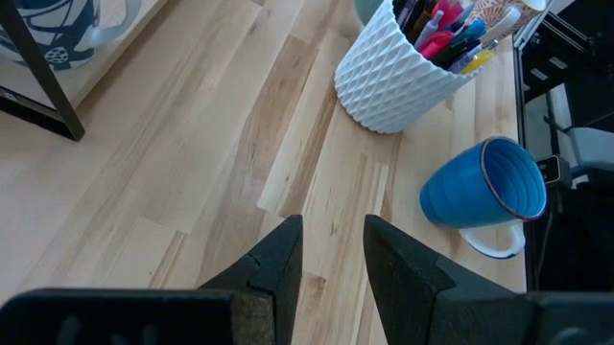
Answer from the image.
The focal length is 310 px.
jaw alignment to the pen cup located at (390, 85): 7 centimeters right, then 3 centimeters up.
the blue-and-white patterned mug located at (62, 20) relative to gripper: 16 centimeters left, then 8 centimeters up, then 11 centimeters forward.
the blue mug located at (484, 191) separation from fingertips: 23 centimeters.
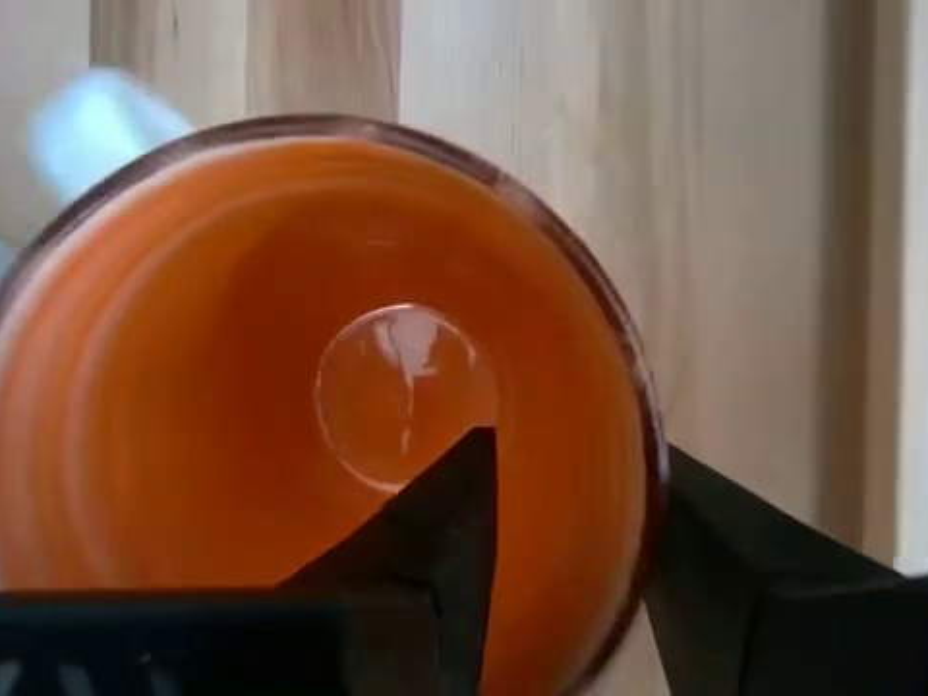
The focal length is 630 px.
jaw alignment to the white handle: 12 centimeters left, then 5 centimeters up.
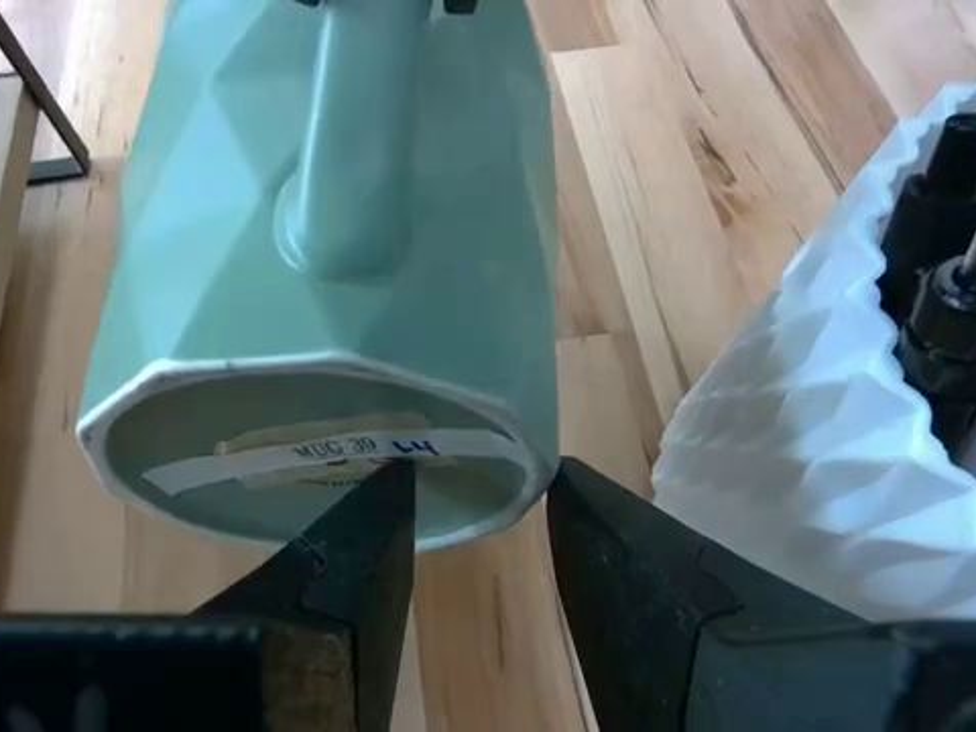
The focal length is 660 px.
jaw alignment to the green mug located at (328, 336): 2 centimeters left, then 3 centimeters up.
